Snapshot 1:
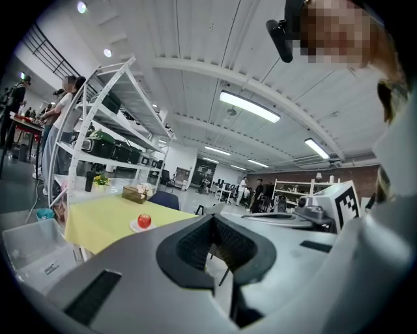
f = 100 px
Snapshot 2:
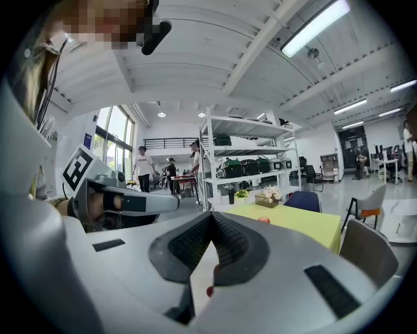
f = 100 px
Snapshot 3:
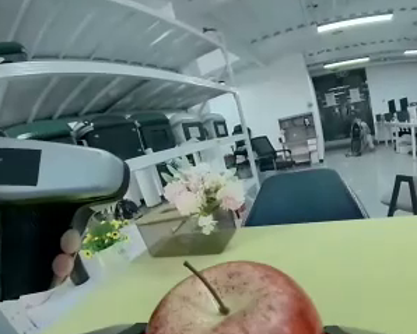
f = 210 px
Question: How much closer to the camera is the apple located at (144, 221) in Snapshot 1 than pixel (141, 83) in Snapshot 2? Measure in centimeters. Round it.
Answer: 91

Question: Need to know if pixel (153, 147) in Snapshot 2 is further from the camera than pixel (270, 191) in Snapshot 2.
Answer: Yes.

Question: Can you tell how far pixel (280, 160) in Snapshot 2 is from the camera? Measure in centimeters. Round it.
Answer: 173

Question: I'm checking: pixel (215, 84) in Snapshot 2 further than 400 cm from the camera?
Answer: No.

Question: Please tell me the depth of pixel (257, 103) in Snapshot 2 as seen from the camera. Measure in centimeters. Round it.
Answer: 217

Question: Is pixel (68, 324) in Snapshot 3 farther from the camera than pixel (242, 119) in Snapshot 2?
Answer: No.

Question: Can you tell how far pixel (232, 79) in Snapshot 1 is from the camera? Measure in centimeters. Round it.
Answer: 122

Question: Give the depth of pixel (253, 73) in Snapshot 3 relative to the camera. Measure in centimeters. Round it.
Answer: 523

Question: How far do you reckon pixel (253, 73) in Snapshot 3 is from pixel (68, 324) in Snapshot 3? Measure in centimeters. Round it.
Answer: 575

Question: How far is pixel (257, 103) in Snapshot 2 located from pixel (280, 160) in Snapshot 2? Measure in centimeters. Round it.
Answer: 155

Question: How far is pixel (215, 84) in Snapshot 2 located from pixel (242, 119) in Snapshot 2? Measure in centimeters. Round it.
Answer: 114

